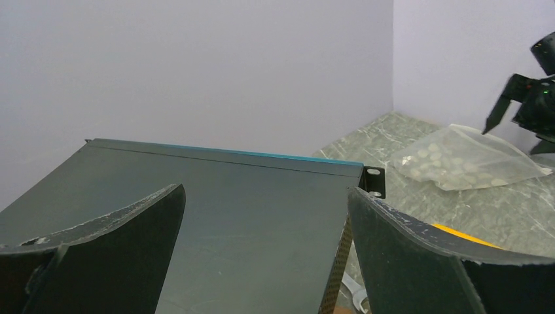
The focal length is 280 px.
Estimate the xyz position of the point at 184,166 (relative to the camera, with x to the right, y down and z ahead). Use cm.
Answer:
(-11.1, 0.9, 33.8)

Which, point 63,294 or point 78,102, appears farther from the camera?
point 78,102

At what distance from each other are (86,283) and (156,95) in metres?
0.59

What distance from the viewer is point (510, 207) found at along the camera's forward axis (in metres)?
0.57

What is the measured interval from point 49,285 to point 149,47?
1.949 feet

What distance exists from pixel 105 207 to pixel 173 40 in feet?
1.29

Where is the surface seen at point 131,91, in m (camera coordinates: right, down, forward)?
(-0.295, -0.138, 0.572)

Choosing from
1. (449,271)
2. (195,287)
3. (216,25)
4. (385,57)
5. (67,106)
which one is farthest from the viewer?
(385,57)

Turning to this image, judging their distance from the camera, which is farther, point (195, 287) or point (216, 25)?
point (216, 25)

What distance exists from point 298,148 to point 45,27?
62.8 cm

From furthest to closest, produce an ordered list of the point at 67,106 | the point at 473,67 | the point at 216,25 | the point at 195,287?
the point at 473,67, the point at 216,25, the point at 67,106, the point at 195,287

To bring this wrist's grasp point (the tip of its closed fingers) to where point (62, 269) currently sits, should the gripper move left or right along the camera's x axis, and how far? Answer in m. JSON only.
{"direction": "left", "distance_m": 0.044}

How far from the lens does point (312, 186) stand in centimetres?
26.1

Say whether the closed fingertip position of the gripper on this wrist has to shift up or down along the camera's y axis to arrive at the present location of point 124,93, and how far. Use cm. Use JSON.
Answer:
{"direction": "up", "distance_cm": 15.0}

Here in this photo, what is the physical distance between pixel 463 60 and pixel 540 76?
0.553 ft

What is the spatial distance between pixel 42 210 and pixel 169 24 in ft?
1.32

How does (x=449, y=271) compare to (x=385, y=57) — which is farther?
(x=385, y=57)

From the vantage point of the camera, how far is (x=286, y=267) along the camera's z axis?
8.23 inches

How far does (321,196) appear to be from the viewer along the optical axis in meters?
0.25

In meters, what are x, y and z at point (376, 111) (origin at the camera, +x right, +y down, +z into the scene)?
(0.346, -0.164, 0.978)

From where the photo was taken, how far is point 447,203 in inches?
24.31

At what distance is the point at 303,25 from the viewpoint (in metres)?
0.71

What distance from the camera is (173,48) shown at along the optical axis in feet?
1.91

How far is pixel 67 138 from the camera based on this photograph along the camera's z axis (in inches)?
21.46

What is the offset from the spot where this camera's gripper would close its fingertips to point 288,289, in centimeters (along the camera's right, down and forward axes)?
(1.4, 7.4, 4.7)

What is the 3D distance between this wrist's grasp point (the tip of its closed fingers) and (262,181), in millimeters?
134

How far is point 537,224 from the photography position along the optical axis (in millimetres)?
529
